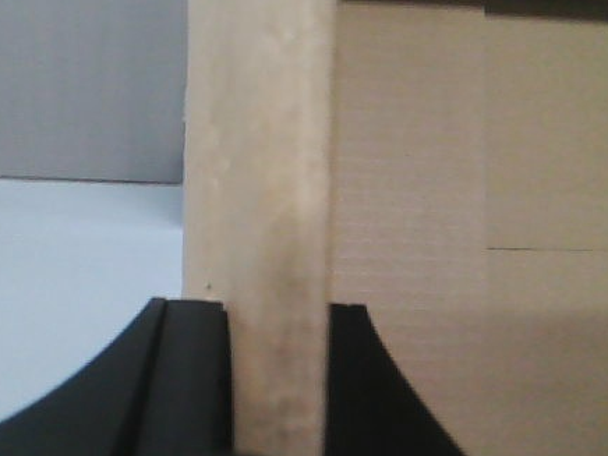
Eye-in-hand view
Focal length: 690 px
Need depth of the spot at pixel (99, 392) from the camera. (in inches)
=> About 3.2 inches
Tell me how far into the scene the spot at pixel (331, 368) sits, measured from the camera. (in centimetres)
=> About 9.2 centimetres
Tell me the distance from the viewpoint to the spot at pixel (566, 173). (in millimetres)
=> About 359 millimetres
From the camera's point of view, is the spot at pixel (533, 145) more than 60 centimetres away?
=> No
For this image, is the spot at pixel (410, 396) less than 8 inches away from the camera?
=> Yes
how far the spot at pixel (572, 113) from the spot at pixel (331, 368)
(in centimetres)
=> About 30.8 centimetres
